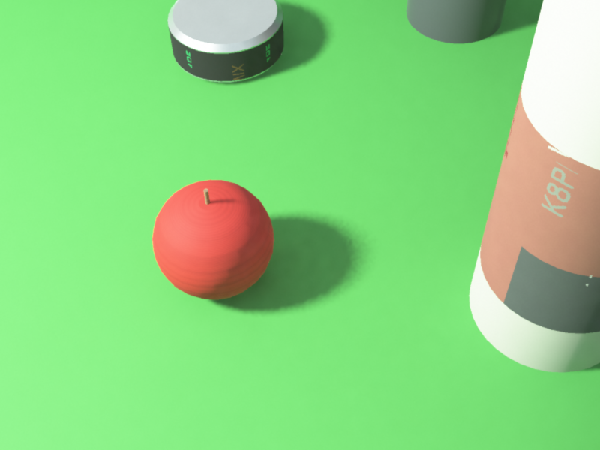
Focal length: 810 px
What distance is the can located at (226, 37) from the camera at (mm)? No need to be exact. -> 572
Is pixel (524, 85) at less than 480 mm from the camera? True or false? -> True.
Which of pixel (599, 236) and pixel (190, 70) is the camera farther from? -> pixel (190, 70)
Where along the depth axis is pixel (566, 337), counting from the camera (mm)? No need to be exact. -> 412
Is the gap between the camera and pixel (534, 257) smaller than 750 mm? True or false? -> True.
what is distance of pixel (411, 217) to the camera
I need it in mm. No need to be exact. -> 510
